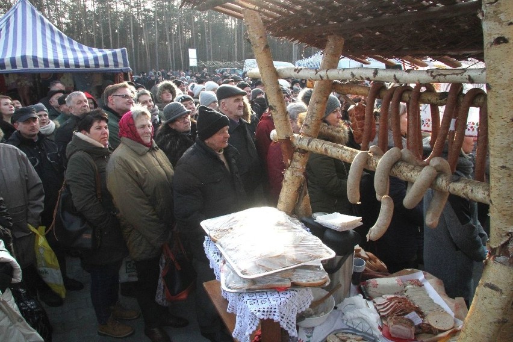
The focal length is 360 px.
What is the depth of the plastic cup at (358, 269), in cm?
190.1
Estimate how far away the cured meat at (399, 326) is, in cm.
146.9
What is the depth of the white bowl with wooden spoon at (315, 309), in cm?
156.5
